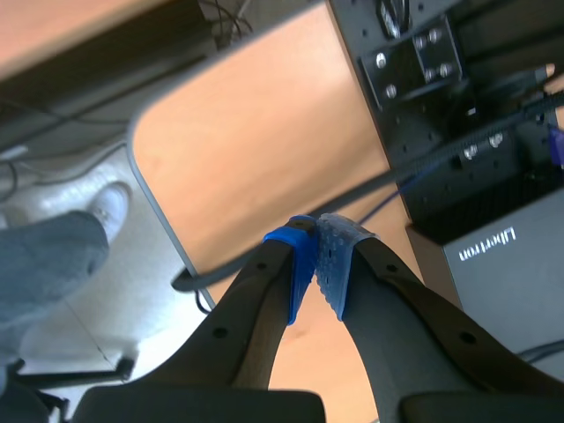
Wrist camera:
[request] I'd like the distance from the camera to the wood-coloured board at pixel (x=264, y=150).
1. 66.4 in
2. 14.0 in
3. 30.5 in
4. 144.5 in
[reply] 2
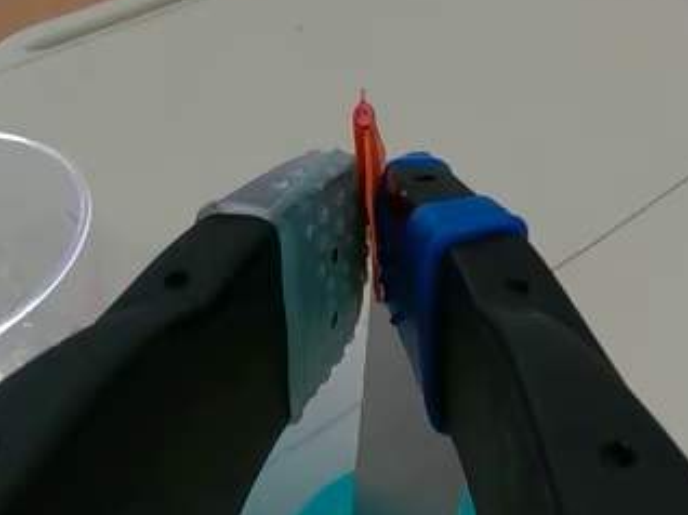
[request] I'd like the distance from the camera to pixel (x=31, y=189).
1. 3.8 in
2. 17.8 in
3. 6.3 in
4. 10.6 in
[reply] 4
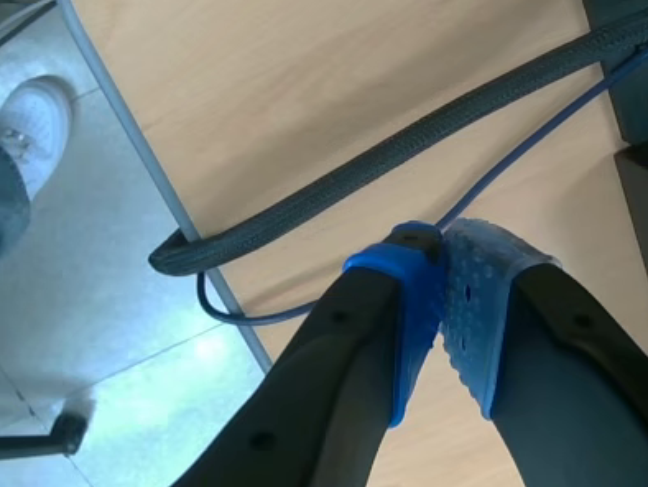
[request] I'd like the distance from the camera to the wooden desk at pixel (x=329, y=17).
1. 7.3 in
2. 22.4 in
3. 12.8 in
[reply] 3
